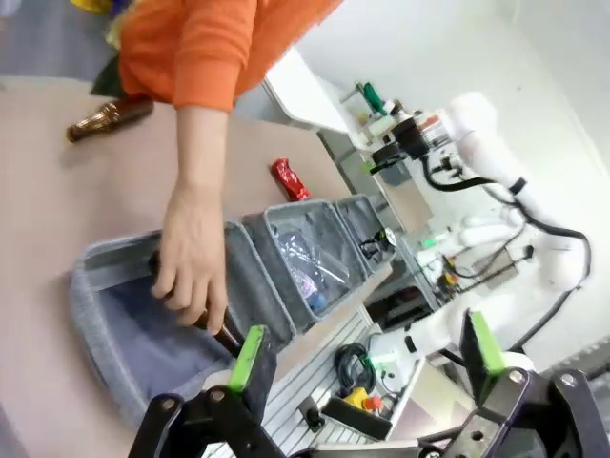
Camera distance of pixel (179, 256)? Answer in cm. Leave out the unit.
37.7
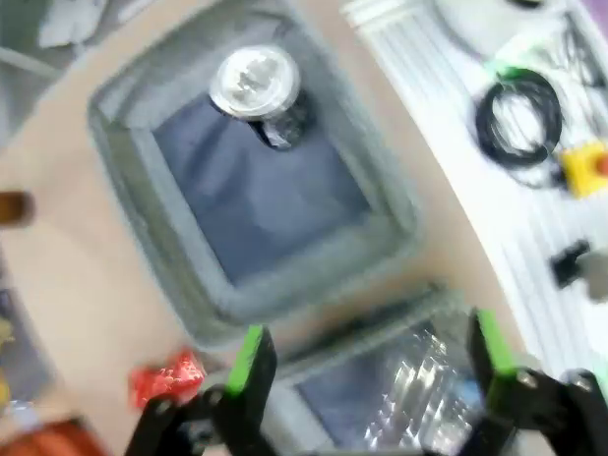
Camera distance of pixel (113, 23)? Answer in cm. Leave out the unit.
127.9
